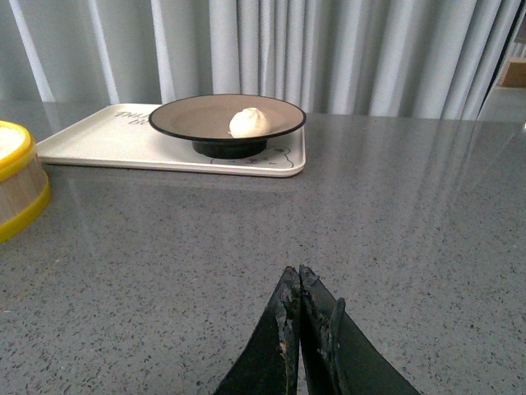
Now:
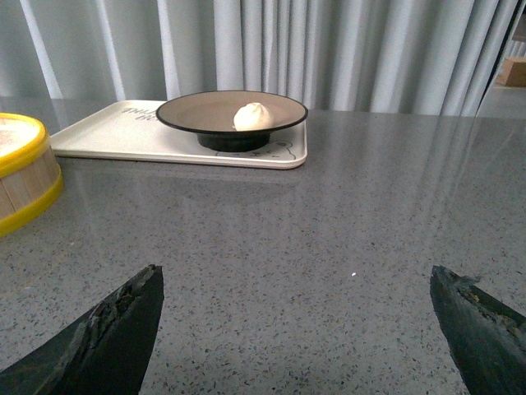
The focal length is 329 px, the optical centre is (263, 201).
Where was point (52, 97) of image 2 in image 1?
[43, 100]
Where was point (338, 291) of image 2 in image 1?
hidden
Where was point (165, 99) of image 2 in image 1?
[160, 103]
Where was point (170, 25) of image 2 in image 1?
[164, 27]
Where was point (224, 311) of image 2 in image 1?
[218, 337]
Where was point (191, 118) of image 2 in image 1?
[186, 123]
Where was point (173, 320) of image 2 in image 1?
[163, 348]
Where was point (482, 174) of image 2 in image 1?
[485, 182]
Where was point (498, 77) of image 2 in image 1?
[499, 79]
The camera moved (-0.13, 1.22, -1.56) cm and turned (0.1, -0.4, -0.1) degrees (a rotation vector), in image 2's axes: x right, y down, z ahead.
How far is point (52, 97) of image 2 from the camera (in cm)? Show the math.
Match in image 1: (43, 100)
Lens distortion: small
Without the rotation = (43, 100) rotated by (-0.1, 0.4, 0.1) degrees = (47, 101)
Parallax in x = 47 - 52 = -5 px, too small to triangulate
Estimated depth ≈ 74.0 cm
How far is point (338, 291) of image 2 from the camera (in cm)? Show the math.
Match in image 1: hidden, so can't triangulate
Estimated depth ≈ 24.9 cm
